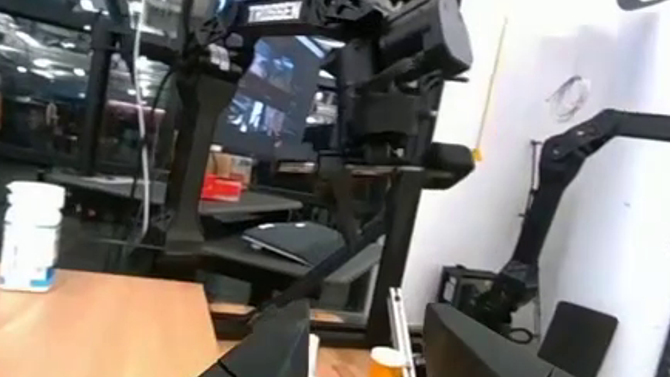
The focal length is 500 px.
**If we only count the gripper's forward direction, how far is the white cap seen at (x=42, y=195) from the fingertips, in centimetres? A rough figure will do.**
27 cm

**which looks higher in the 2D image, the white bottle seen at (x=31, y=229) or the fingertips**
the white bottle seen at (x=31, y=229)

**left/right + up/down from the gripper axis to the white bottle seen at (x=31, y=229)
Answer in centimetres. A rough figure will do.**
left 23 cm; down 7 cm

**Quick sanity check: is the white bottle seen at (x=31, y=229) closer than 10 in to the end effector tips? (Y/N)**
N

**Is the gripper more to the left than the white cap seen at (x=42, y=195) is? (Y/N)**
N

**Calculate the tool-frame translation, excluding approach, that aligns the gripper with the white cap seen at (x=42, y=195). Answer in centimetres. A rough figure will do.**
left 22 cm; down 5 cm

